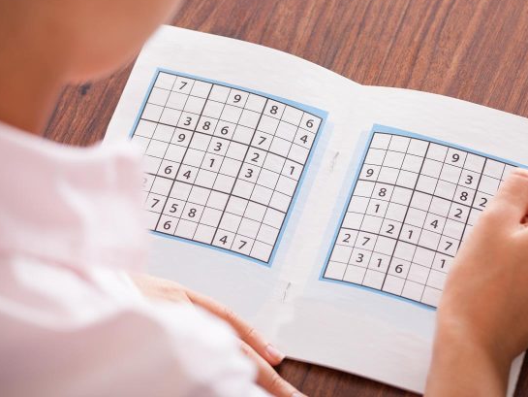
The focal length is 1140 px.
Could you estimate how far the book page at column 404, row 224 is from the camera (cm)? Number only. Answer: 76.6
